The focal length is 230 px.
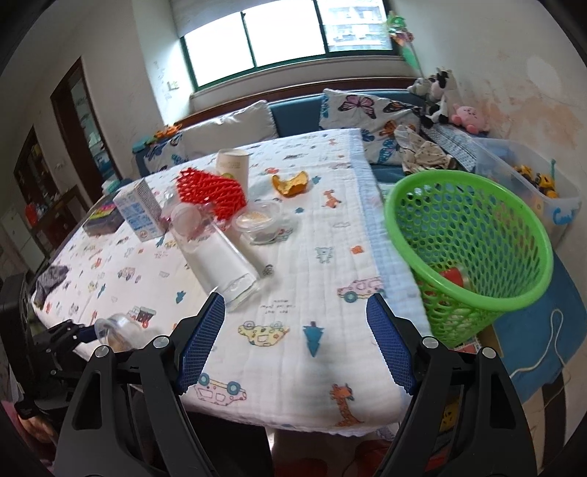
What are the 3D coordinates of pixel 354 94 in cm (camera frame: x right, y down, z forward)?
(33.7, -80.8, 106.8)

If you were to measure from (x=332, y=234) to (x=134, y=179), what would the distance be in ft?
6.586

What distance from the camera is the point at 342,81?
4.377 ft

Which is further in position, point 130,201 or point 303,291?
point 130,201

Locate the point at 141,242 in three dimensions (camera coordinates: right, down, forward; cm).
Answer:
(-30.2, 1.1, 36.9)

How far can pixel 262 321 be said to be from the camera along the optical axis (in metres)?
0.201

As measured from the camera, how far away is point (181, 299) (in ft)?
0.792

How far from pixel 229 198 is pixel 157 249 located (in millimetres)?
177

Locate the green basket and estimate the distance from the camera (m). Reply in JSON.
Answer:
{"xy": [473, 235], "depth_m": 0.336}

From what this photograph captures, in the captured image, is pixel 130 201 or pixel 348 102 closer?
pixel 130 201

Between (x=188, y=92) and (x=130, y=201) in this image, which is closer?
(x=130, y=201)

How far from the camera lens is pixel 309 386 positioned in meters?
0.147

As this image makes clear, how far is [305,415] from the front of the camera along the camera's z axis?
130 mm

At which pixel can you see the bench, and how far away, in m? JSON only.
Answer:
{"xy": [330, 257], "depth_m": 0.247}

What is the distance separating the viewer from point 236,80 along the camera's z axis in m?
1.664

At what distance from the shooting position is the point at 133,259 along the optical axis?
0.330m

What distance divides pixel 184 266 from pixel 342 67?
202.4cm

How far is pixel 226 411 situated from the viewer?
140mm

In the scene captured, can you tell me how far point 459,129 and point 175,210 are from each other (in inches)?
48.70
